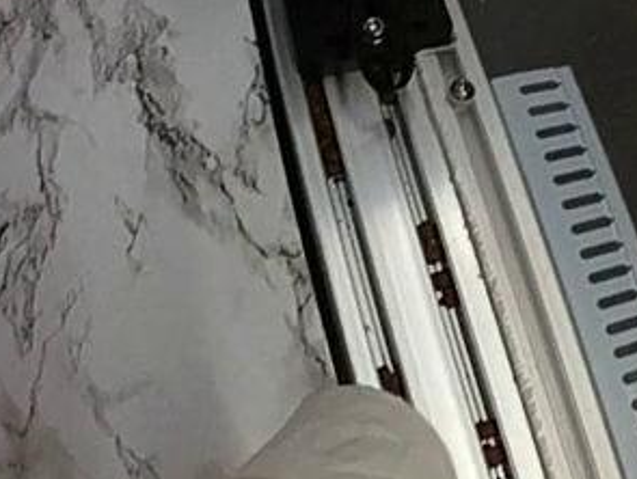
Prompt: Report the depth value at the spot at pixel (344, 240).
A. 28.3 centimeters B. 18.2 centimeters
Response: A. 28.3 centimeters

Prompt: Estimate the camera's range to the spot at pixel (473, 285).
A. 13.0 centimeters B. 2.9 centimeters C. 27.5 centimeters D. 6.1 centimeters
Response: C. 27.5 centimeters

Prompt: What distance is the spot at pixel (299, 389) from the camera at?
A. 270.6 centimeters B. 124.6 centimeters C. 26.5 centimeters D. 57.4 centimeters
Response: C. 26.5 centimeters

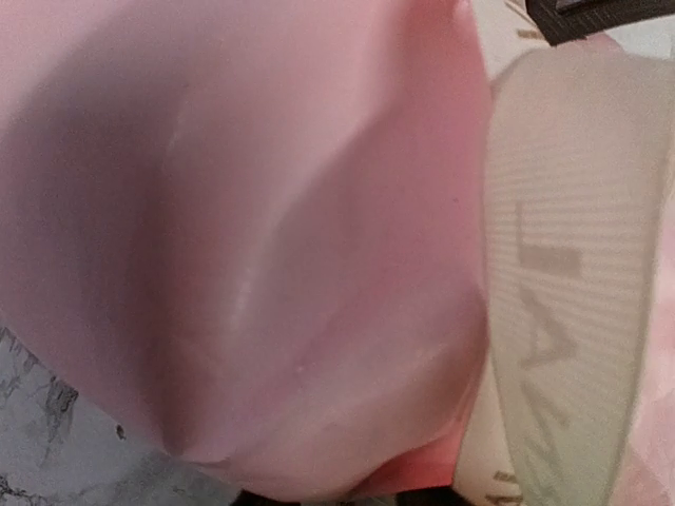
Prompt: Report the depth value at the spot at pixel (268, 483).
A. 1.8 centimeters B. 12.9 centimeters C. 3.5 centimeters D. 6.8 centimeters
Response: D. 6.8 centimeters

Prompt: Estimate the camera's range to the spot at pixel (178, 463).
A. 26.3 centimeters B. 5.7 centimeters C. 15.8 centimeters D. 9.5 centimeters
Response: D. 9.5 centimeters

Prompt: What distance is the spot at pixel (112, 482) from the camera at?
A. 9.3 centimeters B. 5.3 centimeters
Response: A. 9.3 centimeters

